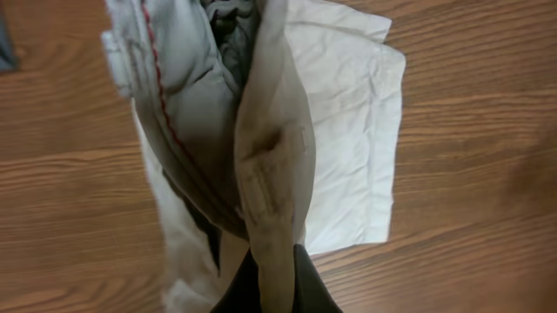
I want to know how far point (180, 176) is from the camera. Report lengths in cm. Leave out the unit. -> 31.3
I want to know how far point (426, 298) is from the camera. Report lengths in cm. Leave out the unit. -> 37.5
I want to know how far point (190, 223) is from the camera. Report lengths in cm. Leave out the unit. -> 32.6
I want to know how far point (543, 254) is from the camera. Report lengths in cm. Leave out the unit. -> 37.7
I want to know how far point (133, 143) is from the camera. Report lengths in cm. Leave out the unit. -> 32.9
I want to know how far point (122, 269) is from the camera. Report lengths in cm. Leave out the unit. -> 34.6
